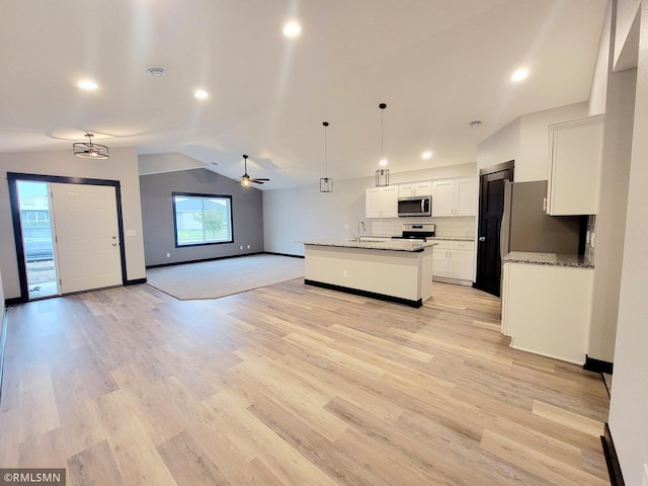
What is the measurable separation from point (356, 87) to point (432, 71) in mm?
914

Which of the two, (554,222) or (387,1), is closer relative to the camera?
(387,1)

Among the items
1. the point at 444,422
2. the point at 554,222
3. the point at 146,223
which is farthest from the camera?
the point at 146,223

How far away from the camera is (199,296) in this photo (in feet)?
15.3

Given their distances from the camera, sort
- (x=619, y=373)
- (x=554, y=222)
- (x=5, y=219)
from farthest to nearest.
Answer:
1. (x=5, y=219)
2. (x=554, y=222)
3. (x=619, y=373)

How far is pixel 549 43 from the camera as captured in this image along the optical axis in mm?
2559

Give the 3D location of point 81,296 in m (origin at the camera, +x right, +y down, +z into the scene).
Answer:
(-4.38, 0.96, 4.86)

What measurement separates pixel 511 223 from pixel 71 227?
7.06m

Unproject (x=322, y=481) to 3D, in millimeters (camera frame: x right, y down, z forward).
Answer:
(-8, 1204, 1357)

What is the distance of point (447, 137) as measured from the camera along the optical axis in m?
4.73

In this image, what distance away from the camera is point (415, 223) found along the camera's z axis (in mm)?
6285

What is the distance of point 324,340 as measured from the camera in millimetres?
2910

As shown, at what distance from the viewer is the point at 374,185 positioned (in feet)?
23.0

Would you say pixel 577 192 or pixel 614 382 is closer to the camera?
pixel 614 382

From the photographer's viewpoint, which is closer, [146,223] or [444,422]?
[444,422]

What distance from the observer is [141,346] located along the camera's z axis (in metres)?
2.86

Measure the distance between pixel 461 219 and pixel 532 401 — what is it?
435cm

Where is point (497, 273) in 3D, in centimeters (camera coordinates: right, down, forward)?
(284, 50, 439)

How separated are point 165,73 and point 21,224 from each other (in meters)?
4.10

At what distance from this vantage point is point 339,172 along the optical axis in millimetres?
7234

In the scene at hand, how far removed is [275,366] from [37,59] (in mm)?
3184

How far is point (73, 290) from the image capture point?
4.98 m

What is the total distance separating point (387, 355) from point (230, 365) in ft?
4.83
